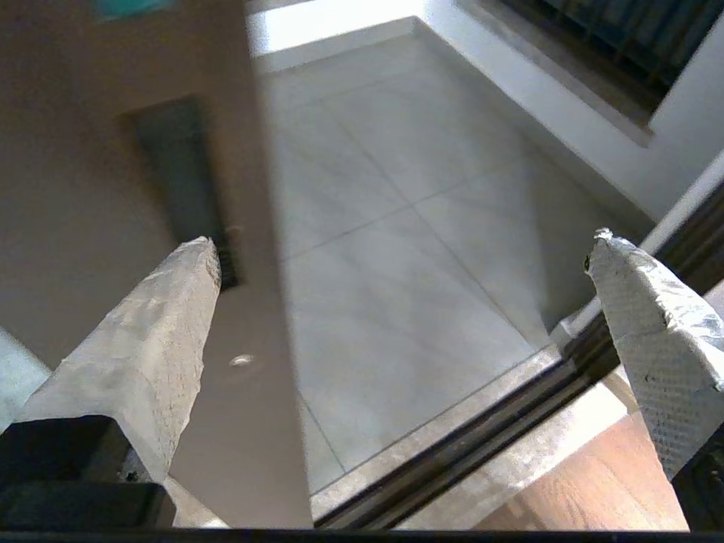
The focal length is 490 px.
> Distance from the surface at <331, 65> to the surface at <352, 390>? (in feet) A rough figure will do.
4 feet
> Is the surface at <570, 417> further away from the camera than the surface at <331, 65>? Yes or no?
no
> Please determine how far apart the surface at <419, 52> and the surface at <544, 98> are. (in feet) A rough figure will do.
2 feet
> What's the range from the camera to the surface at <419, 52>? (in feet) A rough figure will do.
7 feet
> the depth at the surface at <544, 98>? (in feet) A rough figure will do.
6 feet
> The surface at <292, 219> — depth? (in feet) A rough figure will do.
5 feet
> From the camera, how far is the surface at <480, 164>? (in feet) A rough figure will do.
6 feet
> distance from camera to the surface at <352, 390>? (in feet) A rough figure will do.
4 feet
